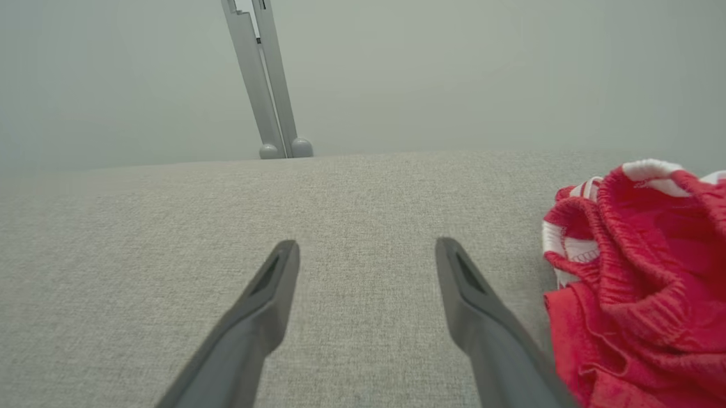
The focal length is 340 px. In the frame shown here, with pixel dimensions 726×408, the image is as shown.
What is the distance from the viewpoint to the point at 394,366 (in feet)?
0.55

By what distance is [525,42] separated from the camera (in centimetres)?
57.4

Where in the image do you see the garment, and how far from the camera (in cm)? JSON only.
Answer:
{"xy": [681, 300], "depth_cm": 11.6}

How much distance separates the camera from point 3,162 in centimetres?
72.5

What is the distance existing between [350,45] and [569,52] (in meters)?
0.36

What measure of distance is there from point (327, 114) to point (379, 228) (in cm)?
46.1

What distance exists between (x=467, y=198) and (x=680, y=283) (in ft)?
0.55

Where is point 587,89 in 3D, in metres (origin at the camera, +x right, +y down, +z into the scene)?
(0.389, -0.198, 0.610)

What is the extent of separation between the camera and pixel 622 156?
1.136 feet

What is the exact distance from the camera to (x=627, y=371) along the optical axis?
12.1 cm

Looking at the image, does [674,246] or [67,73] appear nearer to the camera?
[674,246]

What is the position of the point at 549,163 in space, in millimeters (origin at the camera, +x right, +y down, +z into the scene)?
(175, -38, 329)

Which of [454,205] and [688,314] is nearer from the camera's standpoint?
[688,314]

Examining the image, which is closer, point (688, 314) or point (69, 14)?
point (688, 314)

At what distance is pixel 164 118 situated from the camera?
664 millimetres

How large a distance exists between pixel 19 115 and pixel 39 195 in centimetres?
50.5

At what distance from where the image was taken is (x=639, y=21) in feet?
1.79

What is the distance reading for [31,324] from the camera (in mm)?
198
